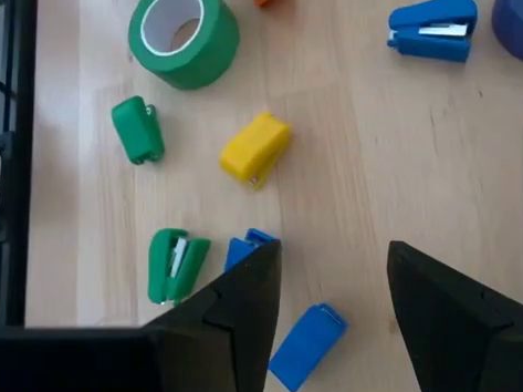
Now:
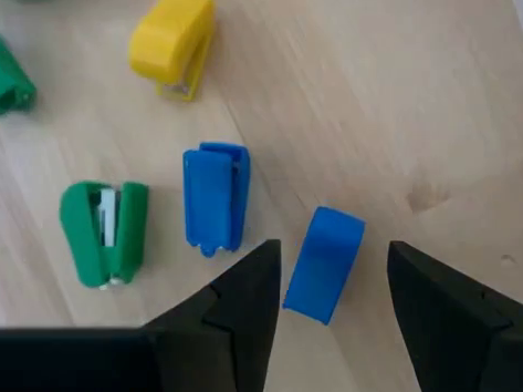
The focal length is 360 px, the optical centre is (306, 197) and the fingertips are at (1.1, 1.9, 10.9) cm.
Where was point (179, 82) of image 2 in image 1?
[250, 177]
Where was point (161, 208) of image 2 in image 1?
[215, 259]
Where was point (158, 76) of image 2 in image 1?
[235, 174]
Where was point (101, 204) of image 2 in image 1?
[175, 247]
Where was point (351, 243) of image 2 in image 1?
[331, 336]
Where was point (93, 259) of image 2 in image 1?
[159, 284]
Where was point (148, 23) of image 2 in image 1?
[241, 136]
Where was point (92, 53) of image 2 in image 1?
[205, 136]
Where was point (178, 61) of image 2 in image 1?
[251, 167]
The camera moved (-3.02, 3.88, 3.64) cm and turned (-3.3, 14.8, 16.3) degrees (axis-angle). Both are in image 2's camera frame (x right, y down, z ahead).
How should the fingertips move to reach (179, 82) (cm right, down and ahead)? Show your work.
In image 1: (250, 177)
Lens distortion: small
Corrected for the turn = (250, 177) rotated by (3.3, -14.8, -16.3) degrees = (142, 186)
Shift in y = 186 − 82 = 104 px
Pixels from centre = 186 − 197 = -11 px
Depth = (focal length × move down − pixels from centre × move ahead) ÷ shift = (360 × 3.88 − (-11) × 3.64) ÷ 104 = (1396.8 − (-40.04)) ÷ 104 = 1436.84 ÷ 104 = 13.8 cm
Right of the camera = (x − centre x) × depth ÷ focal length = (179 − 306) × 13.8 ÷ 360 = -4.9 cm
Down from the camera = (y − centre y) × depth ÷ focal length = (82 − 197) × 13.8 ÷ 360 = -4.4 cm
From the fingertips = (right, down, depth) − fingertips = (-4.9, -4.4, 13.8) − (1.1, 1.9, 10.9) = (-6.0, -6.3, 2.9) cm
Between the fingers? no
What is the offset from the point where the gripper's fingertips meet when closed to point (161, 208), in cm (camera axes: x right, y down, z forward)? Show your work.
In image 1: (215, 259)
Lens distortion: small
Corrected for the turn = (215, 259) rotated by (3.3, -14.8, -16.3) degrees = (131, 282)
Shift in y = 282 − 208 = 74 px
Pixels from centre = 282 − 197 = 85 px
Depth = (focal length × move down − pixels from centre × move ahead) ÷ shift = (360 × 3.88 − 85 × 3.64) ÷ 74 = (1396.8 − 309.4) ÷ 74 = 1087.4 ÷ 74 = 14.7 cm
Right of the camera = (x − centre x) × depth ÷ focal length = (161 − 306) × 14.7 ÷ 360 = -5.9 cm
Down from the camera = (y − centre y) × depth ÷ focal length = (208 − 197) × 14.7 ÷ 360 = 0.4 cm
From the fingertips = (right, down, depth) − fingertips = (-5.9, 0.4, 14.7) − (1.1, 1.9, 10.9) = (-7.0, -1.5, 3.8) cm
Between the fingers? no
